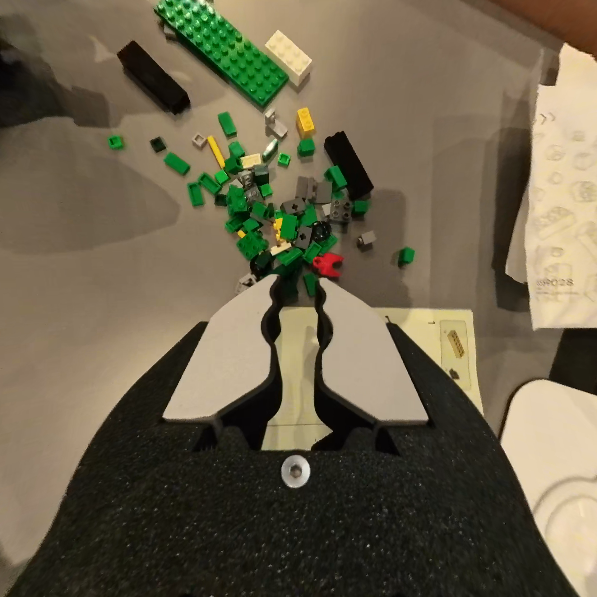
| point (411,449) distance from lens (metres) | 0.057 |
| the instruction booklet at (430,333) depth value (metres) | 0.200 |
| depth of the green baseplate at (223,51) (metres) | 0.180 |
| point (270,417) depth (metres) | 0.075 |
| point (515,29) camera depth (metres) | 0.213 |
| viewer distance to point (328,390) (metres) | 0.070 |
